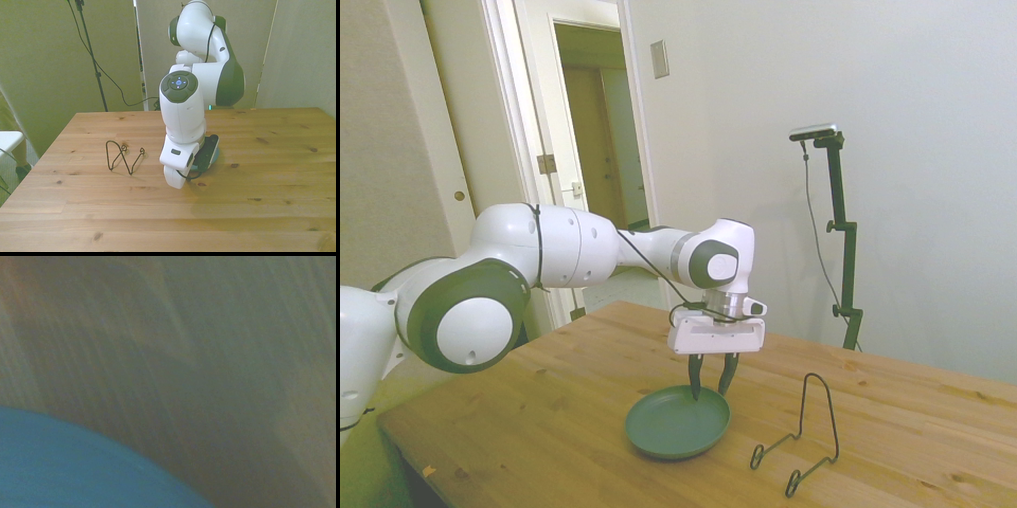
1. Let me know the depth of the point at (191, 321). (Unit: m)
Approximately 0.164m.
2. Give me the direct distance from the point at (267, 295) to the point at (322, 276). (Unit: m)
Approximately 0.014m.
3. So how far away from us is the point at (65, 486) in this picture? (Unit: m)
Approximately 0.165m.
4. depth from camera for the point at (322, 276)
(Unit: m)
Approximately 0.153m.
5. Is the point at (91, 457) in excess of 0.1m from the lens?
Yes.
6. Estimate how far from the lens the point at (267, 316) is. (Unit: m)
Approximately 0.158m.
